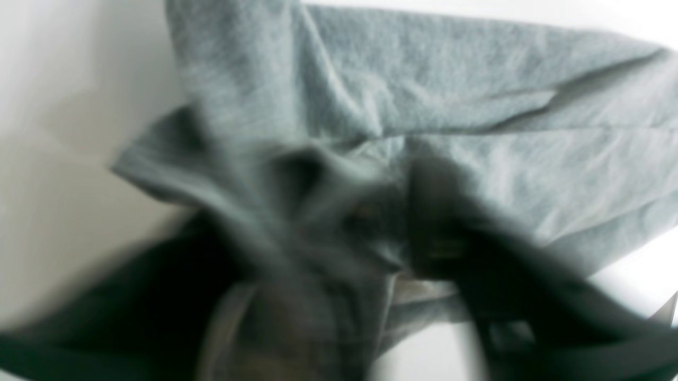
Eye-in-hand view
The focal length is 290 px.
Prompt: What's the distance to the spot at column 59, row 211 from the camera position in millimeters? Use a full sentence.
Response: Along the camera's viewing axis, the spot at column 59, row 211 is 96 mm out.

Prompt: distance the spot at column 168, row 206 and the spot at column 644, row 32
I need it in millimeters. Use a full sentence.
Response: From the spot at column 168, row 206 to the spot at column 644, row 32 it is 299 mm.

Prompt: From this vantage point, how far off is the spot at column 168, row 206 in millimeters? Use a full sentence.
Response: The spot at column 168, row 206 is at a depth of 95 mm.

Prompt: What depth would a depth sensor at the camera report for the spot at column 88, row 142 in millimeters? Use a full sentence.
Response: The spot at column 88, row 142 appears at a camera distance of 97 mm.

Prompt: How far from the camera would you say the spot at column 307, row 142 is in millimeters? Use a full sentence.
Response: Measured from the camera, the spot at column 307, row 142 is 111 mm away.

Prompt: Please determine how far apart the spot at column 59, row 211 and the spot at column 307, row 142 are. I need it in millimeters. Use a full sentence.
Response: Between the spot at column 59, row 211 and the spot at column 307, row 142, the distance is 88 mm.

